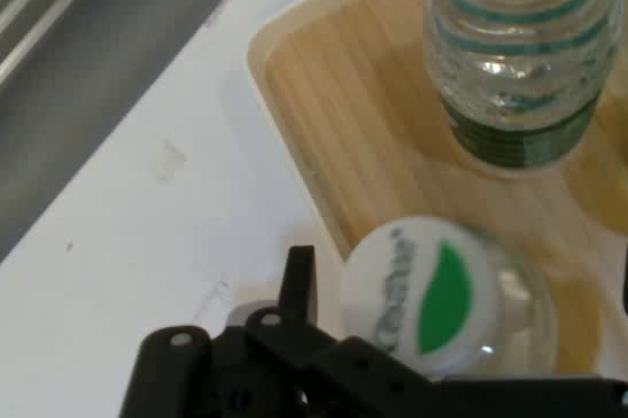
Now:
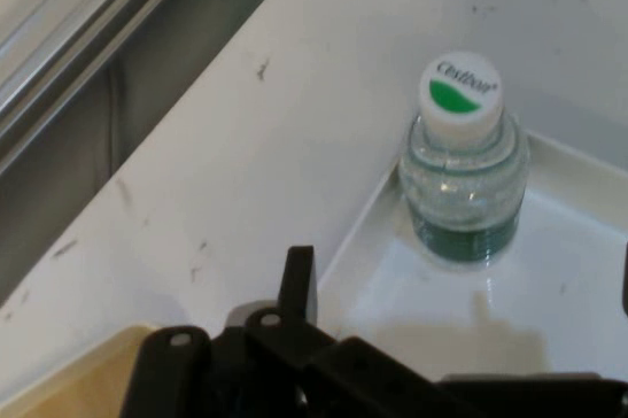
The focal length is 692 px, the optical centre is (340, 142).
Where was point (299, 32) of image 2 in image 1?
out of view
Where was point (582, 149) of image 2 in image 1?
out of view
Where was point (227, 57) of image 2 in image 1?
out of view
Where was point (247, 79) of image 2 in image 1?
out of view
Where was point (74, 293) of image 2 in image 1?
out of view
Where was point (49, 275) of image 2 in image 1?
out of view
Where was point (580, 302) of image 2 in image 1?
out of view
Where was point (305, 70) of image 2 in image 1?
out of view
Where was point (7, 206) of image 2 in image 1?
out of view
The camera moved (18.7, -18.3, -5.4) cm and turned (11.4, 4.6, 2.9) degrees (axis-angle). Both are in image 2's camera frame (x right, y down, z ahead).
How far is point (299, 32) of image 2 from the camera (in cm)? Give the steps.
In image 1: out of view, so can't triangulate
Depth by eye ≈ 50.8 cm
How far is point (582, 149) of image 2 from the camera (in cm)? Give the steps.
In image 1: out of view, so can't triangulate
Depth by eye ≈ 43.3 cm
